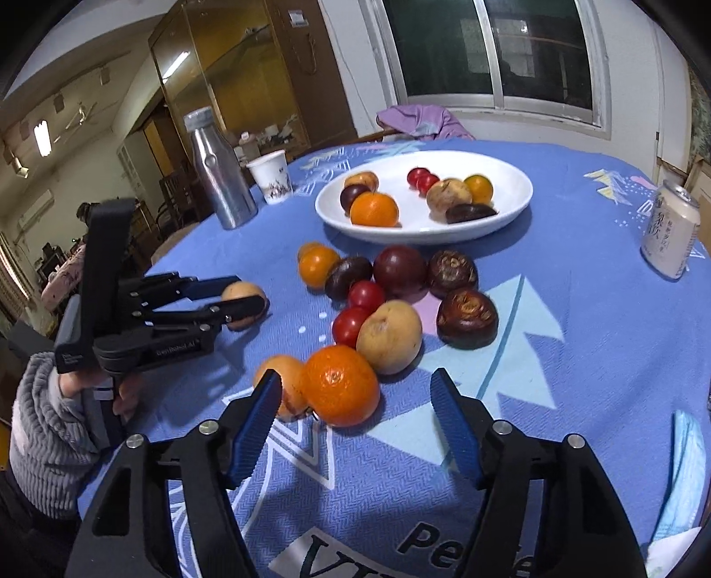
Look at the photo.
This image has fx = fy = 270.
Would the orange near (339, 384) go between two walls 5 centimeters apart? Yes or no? Yes
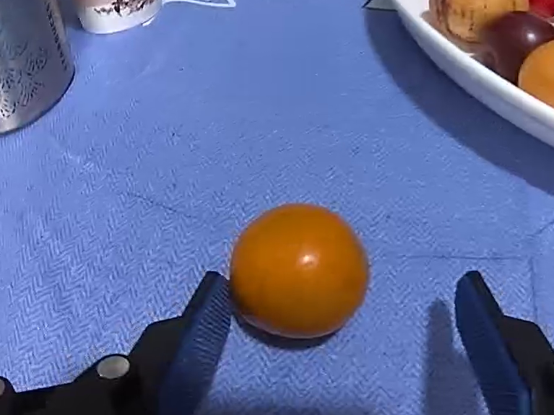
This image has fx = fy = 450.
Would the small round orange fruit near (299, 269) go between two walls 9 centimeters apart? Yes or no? Yes
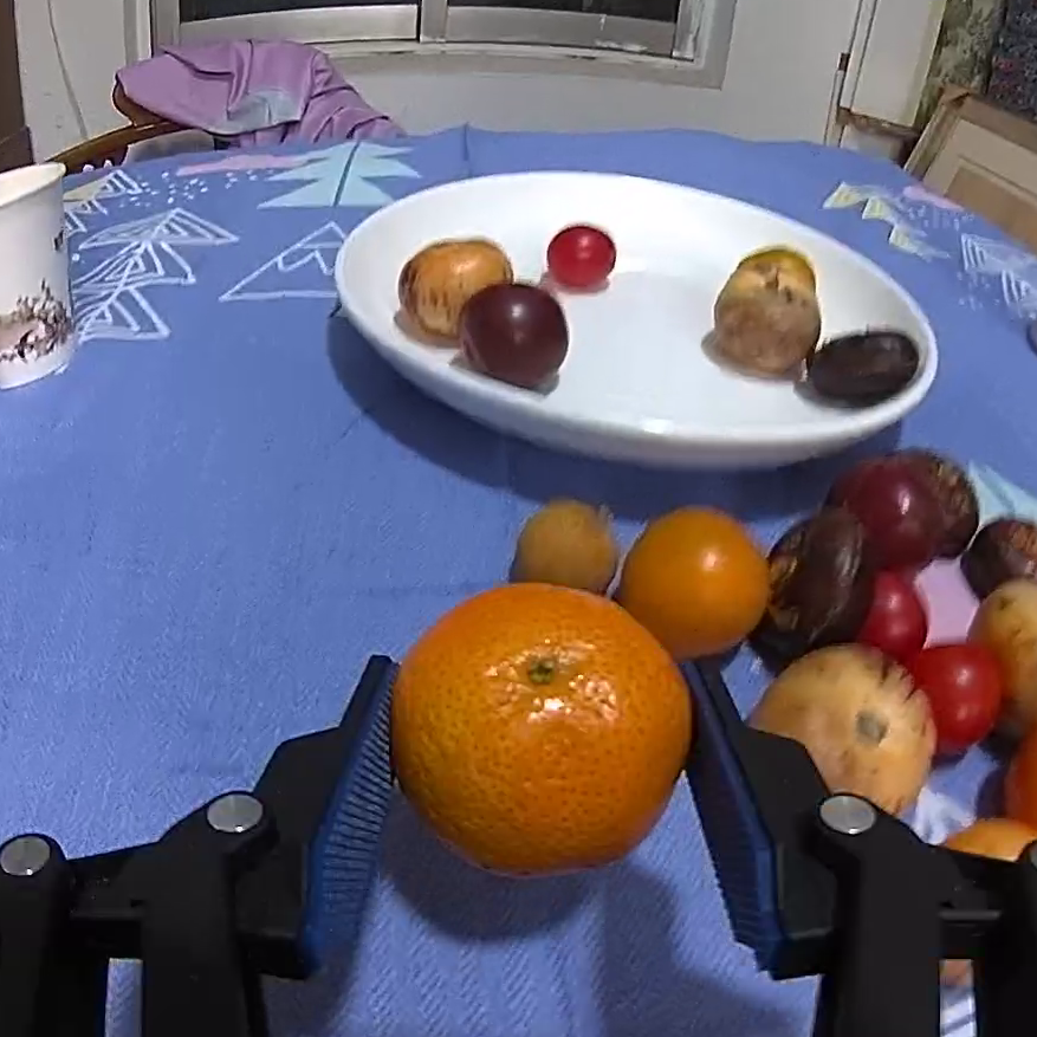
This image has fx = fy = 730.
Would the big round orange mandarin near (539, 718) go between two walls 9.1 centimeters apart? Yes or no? Yes
